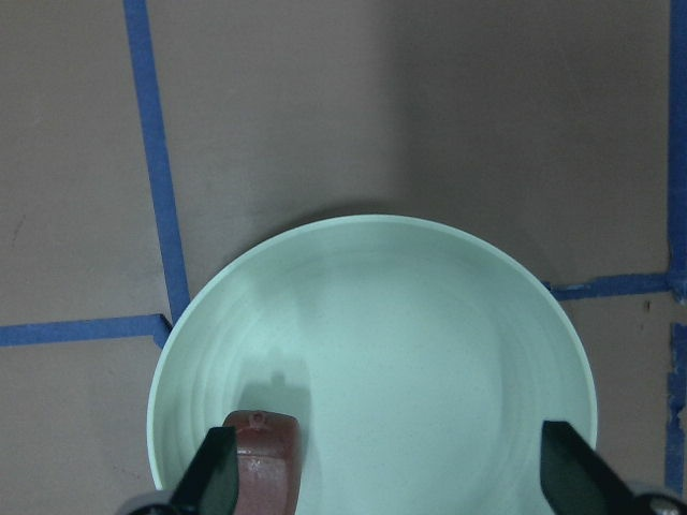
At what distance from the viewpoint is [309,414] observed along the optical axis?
9.43 inches

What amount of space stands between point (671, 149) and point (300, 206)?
0.17m

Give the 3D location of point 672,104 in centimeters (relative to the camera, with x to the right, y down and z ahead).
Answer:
(14.8, -7.0, 22.5)

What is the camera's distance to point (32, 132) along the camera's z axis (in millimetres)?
222

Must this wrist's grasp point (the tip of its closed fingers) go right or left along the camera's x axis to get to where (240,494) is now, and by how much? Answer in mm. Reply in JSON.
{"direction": "left", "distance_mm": 55}

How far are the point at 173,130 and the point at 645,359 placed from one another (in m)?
0.25

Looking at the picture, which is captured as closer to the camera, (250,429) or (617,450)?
(250,429)

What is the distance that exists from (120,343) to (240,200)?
0.09m

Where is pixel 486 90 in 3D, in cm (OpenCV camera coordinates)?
(6.3, -7.5, 22.2)

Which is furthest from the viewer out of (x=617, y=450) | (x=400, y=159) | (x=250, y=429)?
(x=617, y=450)

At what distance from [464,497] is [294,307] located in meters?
0.13

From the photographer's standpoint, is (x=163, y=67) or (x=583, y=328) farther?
(x=583, y=328)

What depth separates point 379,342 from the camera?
23.5cm

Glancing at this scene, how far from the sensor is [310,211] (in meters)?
0.23

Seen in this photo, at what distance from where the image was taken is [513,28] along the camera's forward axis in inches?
8.60

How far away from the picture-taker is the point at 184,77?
0.719ft

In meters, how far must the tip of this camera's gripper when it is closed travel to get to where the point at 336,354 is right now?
0.08

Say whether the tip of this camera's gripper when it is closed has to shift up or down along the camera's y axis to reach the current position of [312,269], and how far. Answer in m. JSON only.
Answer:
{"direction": "up", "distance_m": 0.053}

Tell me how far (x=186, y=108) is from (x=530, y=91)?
154 mm

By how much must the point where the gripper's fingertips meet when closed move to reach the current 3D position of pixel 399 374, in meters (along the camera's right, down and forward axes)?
(0.013, -0.002, 0.078)

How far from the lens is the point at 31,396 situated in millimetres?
241

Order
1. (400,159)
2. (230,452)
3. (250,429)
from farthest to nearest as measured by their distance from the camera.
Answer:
(400,159), (250,429), (230,452)

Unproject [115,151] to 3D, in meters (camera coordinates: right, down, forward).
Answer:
(-0.104, -0.048, 0.224)

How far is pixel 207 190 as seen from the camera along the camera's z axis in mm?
227

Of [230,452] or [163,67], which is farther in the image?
[163,67]

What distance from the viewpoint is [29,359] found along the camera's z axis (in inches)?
9.38

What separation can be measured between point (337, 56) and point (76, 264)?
153mm
